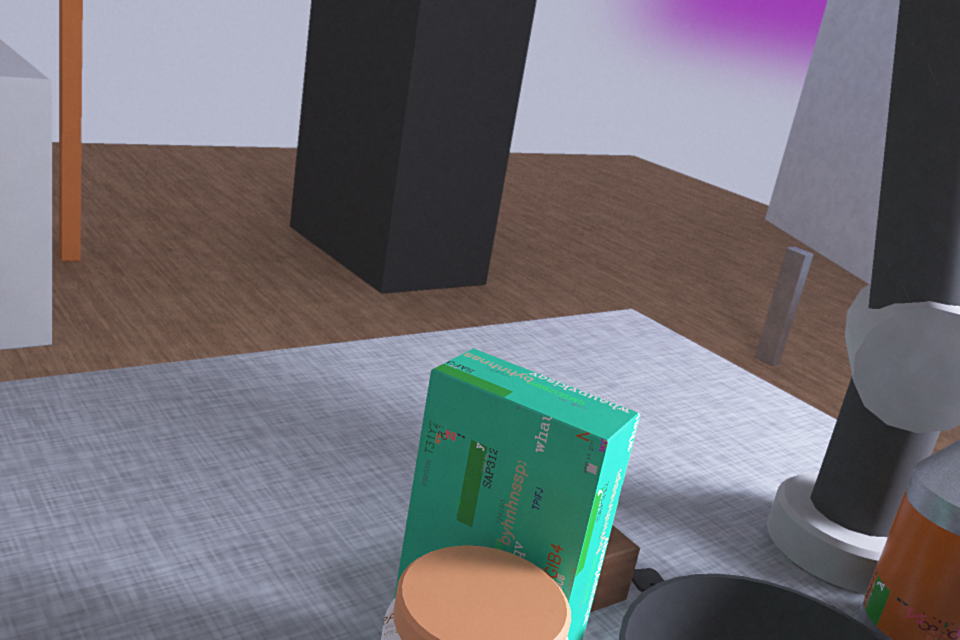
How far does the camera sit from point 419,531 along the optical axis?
0.461 meters

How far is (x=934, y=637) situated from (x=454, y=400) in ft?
1.122

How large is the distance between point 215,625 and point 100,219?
3.260 meters

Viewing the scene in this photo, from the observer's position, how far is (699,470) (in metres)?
0.760

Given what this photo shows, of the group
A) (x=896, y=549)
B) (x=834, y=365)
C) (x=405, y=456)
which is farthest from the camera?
(x=834, y=365)

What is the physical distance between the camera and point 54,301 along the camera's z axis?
8.924ft

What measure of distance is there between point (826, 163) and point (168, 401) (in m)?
4.685

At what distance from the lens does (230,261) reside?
327.4 cm

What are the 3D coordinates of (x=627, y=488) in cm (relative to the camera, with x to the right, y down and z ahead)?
(11.3, 12.9, 71.4)

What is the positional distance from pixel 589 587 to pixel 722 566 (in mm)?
223

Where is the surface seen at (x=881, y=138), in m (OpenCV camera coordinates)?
(1.908, -0.862, 4.425)

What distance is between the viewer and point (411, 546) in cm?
46.6

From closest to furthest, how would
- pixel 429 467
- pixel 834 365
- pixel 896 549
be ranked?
pixel 429 467 < pixel 896 549 < pixel 834 365

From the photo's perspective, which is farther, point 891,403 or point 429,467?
point 891,403

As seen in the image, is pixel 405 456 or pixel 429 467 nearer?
pixel 429 467

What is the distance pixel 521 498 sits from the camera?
0.424 m

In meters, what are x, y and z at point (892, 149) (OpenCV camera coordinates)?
(0.256, -0.106, 0.577)

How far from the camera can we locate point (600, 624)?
55.9cm

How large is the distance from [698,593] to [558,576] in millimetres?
129

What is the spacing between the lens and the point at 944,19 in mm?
534

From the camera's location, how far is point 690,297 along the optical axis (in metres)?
3.770

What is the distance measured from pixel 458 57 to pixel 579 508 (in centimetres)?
278.4
